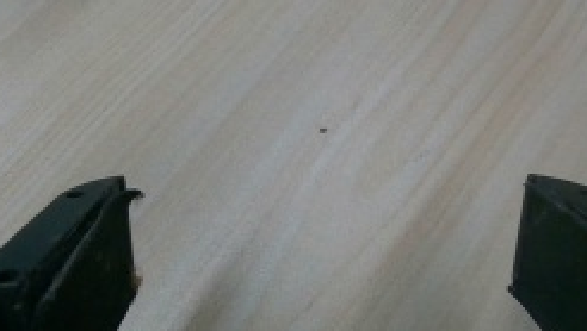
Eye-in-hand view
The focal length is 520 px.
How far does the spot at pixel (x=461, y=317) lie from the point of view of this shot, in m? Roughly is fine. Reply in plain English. The distance between the lens and the spot at pixel (x=461, y=317) is 0.12 m.
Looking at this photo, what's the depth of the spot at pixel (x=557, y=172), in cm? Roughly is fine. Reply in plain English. The distance from the camera to the spot at pixel (x=557, y=172) is 13 cm.
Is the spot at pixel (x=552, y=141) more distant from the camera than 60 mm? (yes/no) Yes
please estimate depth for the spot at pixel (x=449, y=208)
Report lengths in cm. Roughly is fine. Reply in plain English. Along the camera's viewing axis, the spot at pixel (x=449, y=208) is 13 cm out.
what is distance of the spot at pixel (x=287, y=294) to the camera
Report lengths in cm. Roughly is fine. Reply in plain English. Along the camera's viewing axis, the spot at pixel (x=287, y=294) is 12 cm out.
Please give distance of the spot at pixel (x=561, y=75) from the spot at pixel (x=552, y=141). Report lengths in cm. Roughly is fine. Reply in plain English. The spot at pixel (x=561, y=75) and the spot at pixel (x=552, y=141) sit about 2 cm from each other.
